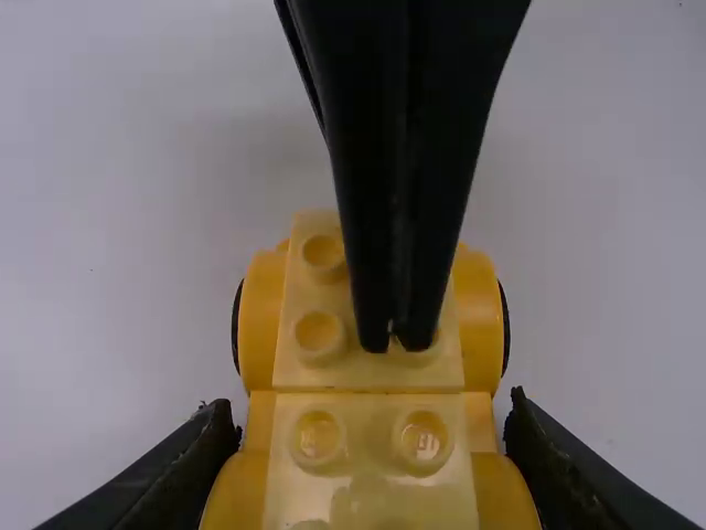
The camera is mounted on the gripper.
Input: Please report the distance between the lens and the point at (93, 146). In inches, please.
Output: About 6.6in from the camera.
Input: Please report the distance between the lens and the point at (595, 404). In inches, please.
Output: About 4.4in from the camera.
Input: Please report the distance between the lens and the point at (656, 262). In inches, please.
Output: About 5.3in from the camera.
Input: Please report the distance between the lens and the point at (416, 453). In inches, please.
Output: About 2.6in from the camera.
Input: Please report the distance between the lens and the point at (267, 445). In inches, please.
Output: About 3.1in from the camera.
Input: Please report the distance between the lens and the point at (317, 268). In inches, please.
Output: About 3.0in from the camera.
